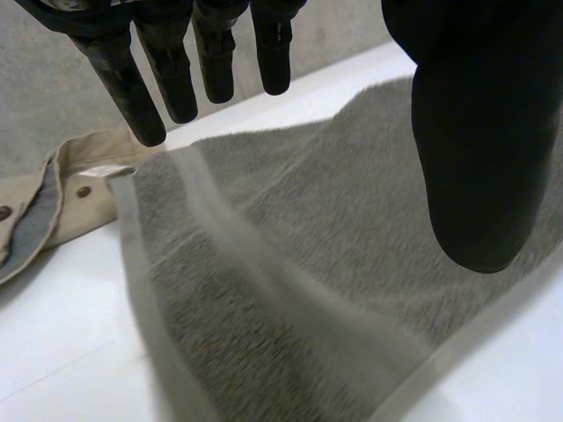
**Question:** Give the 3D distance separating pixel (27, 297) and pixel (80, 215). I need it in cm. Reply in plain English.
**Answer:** The real-world distance between pixel (27, 297) and pixel (80, 215) is approximately 9.9 cm.

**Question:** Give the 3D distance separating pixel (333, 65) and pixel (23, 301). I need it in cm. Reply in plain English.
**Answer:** The real-world distance between pixel (333, 65) and pixel (23, 301) is approximately 74.2 cm.

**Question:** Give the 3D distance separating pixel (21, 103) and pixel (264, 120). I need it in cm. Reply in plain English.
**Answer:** The real-world distance between pixel (21, 103) and pixel (264, 120) is approximately 42.1 cm.

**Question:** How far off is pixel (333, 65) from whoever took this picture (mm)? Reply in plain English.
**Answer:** The distance between the lens and pixel (333, 65) is 800 mm.

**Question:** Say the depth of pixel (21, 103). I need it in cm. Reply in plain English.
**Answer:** Along the camera's viewing axis, pixel (21, 103) is 58.7 cm out.

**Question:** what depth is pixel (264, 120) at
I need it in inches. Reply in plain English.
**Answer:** Pixel (264, 120) is at a depth of 22.0 in.

